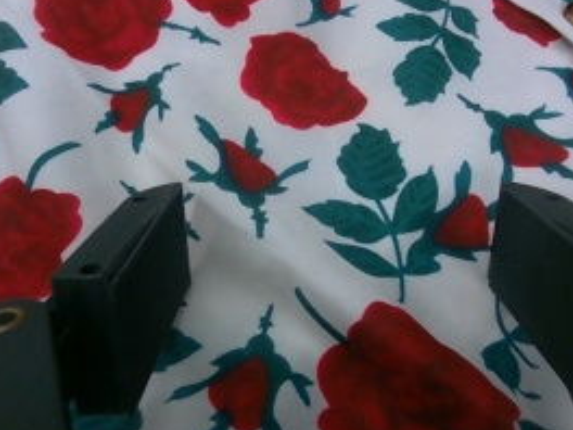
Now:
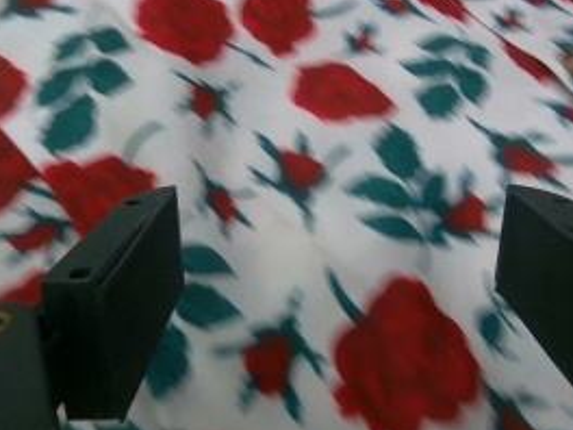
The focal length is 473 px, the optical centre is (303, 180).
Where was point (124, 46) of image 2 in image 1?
[21, 45]
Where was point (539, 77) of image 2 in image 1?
[541, 37]
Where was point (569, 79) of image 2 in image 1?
out of view
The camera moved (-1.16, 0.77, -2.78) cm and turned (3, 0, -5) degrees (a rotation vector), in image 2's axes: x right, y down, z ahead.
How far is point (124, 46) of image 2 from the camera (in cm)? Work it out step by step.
In image 1: (21, 45)
Lens distortion: small
With the camera's turn undone = (21, 45) rotated by (-3, 0, 5) degrees = (37, 48)
Parallax in x = 37 - 124 = -87 px
Pixels from centre = 37 - 303 = -266 px
Depth = (focal length * move right - pixels from centre * move ahead) / parallax = (473 * (-1.16) - (-266) * (-2.78)) / (-87) = (-548.68 - 739.48) / (-87) = -1288.16 / (-87) = 14.8 cm
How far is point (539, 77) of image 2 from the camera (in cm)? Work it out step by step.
In image 1: (541, 37)
Lens distortion: small
With the camera's turn undone = (541, 37) rotated by (-3, 0, 5) degrees = (548, 84)
Parallax in x = 548 - 539 = 9 px, too small to triangulate
Estimated depth: about 15.6 cm
